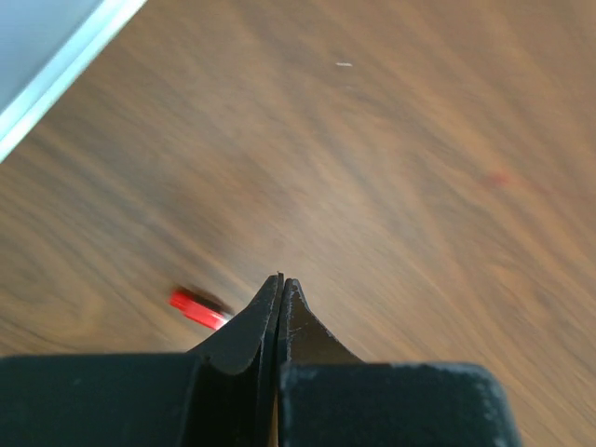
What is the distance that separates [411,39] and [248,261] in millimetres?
174

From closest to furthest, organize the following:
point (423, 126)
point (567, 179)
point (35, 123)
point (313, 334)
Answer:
1. point (313, 334)
2. point (35, 123)
3. point (423, 126)
4. point (567, 179)

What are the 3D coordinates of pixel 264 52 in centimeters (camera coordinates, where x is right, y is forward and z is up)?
(-2.3, 21.1, 10.2)

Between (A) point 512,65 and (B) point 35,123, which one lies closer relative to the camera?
(B) point 35,123

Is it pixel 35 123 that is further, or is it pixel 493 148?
pixel 493 148

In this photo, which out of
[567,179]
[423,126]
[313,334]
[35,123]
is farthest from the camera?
[567,179]

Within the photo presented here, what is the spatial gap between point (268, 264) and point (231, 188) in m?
0.06

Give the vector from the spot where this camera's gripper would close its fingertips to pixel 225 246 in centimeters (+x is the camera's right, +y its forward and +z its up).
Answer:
(-4.1, 8.1, 1.2)

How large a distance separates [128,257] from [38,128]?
0.279ft

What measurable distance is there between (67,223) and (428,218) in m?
0.23

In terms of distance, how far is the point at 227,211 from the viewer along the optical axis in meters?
0.23

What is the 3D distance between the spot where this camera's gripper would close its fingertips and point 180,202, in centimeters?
10.4

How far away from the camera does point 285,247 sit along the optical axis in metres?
0.24

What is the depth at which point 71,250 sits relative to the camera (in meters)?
0.21

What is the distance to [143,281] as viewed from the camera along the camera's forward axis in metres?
0.22

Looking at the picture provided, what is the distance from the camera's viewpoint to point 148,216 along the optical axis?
21.6 cm

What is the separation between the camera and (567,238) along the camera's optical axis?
28.2cm

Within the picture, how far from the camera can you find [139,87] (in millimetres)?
202

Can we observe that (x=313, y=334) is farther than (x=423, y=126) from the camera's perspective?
No

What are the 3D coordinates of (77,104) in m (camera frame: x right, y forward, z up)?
(-0.124, 0.198, 0.067)

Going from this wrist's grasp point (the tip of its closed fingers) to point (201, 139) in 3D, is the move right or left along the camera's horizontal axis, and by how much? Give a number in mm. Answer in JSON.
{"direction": "left", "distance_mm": 52}

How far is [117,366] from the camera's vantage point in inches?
1.30

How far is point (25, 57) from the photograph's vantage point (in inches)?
7.27

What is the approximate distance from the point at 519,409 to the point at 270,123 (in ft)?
1.02

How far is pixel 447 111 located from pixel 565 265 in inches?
6.44

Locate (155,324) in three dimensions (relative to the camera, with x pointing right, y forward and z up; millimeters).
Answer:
(-94, 230, -62)

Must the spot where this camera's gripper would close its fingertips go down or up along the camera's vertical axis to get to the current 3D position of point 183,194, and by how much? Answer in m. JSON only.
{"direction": "up", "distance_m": 0.044}
